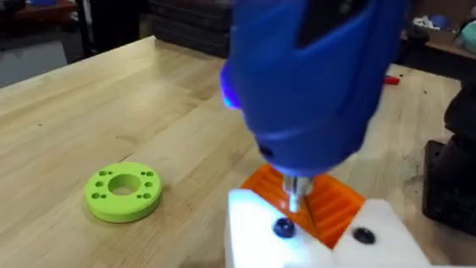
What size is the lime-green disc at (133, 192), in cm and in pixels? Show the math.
Physical size: about 8.6 cm
Edge pixels: (85, 192), (160, 192)
Apparent size = 160 - 85 = 75 px
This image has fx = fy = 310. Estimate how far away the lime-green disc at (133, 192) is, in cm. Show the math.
Depth = focal length * physical size / apparent size = 310 * 8.6 / 75 = 35.5 cm
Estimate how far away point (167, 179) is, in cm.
41.4
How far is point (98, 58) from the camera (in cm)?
71.0
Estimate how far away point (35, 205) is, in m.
0.360
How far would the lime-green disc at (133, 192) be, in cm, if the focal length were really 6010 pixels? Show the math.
Depth = focal length * physical size / apparent size = 6010 * 8.6 / 75 = 689.1 cm
